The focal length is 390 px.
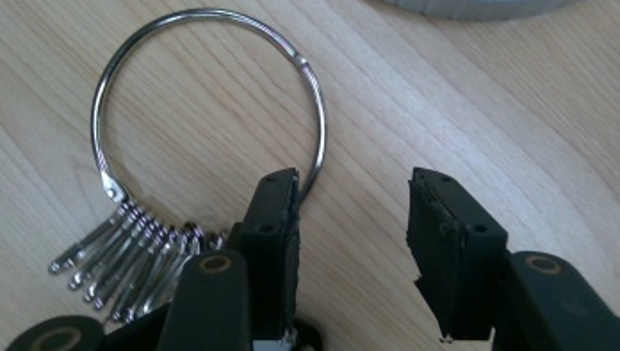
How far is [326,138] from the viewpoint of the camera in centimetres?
13.9

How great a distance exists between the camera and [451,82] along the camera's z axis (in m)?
0.140

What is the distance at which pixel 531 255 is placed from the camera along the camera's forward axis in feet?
0.232

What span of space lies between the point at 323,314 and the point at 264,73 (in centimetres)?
9.1

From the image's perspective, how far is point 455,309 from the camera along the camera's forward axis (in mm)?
76

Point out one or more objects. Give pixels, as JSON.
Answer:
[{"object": "key ring", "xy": [207, 106]}]

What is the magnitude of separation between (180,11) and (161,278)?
3.84 inches

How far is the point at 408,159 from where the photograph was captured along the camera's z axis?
141 millimetres

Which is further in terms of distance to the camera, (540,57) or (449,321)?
(540,57)

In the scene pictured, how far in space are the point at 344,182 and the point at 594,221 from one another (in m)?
0.091

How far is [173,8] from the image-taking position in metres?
0.148

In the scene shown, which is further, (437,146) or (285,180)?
(437,146)

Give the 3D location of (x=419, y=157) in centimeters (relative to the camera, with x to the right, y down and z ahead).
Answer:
(4.0, -0.6, 14.1)

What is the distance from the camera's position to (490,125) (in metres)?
0.139

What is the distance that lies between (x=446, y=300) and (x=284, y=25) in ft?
0.366

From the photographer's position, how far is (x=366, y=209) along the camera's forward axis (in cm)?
14.1

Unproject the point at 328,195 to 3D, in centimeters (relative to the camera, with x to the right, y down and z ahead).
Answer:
(0.7, 0.7, 14.2)
